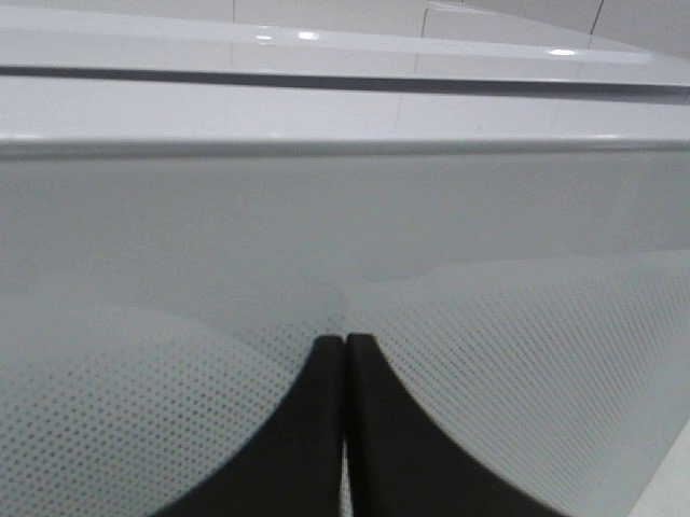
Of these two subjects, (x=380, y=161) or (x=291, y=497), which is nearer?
(x=291, y=497)

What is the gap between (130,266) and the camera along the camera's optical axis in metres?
0.099

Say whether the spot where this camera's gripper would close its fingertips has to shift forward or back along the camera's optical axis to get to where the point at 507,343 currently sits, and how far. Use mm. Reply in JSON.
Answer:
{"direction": "forward", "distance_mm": 22}

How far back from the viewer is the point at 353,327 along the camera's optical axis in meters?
0.122

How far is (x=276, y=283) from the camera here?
0.111m

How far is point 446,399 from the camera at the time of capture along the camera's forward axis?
0.143 metres

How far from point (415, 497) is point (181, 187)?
0.210 feet

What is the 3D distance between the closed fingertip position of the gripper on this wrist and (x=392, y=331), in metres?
0.016

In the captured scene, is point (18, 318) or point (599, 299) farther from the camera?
point (599, 299)

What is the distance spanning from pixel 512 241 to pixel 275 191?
0.198 ft

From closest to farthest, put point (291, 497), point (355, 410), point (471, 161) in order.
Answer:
point (291, 497) < point (355, 410) < point (471, 161)

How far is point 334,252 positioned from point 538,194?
5.0 cm

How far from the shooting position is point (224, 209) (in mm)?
101

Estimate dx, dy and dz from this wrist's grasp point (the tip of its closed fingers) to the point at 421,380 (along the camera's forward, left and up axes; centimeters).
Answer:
(1.6, -2.0, -0.6)

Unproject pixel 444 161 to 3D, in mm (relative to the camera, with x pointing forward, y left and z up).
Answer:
(112, -21, 16)

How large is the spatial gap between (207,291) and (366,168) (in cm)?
4.0

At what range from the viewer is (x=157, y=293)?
0.103 meters

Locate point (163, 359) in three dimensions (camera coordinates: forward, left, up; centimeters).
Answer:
(10.9, 3.7, -2.5)

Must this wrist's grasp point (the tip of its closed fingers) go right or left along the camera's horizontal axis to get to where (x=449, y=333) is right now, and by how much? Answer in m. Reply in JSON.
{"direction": "right", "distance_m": 0.027}

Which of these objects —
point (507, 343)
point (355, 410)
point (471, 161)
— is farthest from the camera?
point (507, 343)

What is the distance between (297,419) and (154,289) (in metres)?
0.040

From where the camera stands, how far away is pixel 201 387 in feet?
0.375

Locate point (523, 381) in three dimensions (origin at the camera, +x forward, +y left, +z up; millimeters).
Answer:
(152, -51, -42)

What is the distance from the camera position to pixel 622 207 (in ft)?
0.442

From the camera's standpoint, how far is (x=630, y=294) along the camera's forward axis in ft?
0.499

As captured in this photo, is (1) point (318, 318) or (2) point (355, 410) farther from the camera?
(1) point (318, 318)
